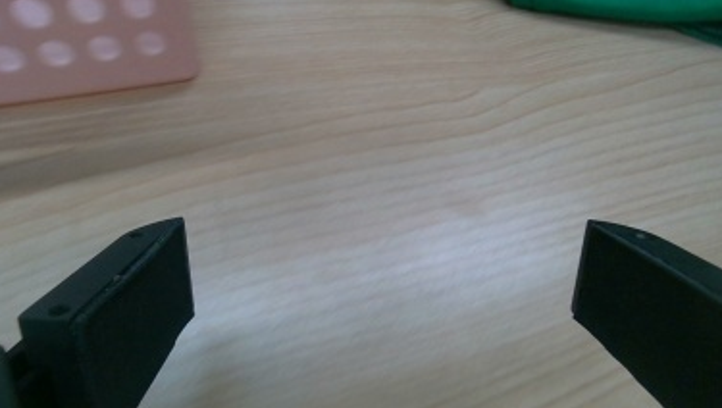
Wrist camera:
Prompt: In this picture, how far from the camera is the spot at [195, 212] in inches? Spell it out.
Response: five inches

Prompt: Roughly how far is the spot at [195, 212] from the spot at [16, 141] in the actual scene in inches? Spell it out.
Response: three inches

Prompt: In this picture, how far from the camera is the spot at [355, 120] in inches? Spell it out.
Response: seven inches

